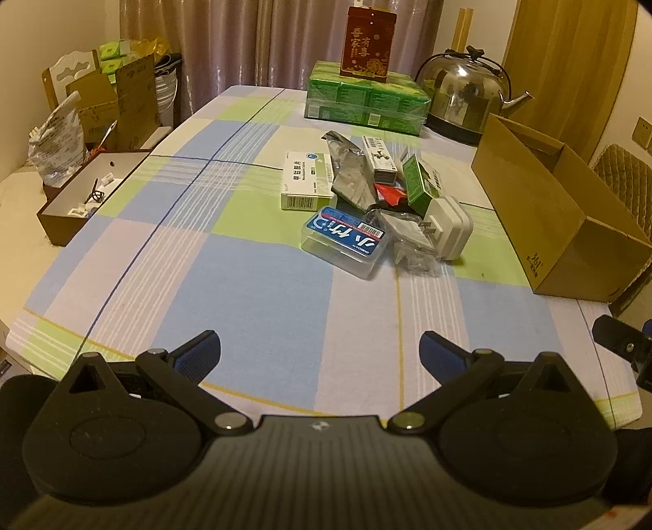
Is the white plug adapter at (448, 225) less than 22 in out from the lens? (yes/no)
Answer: yes
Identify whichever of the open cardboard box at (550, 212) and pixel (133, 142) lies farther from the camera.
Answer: pixel (133, 142)
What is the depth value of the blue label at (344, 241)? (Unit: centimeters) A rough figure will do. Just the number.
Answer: 31
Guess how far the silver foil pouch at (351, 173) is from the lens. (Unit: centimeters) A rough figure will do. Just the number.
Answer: 37
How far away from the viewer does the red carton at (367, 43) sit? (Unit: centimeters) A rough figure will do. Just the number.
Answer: 53
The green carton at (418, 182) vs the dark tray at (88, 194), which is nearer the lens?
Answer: green carton
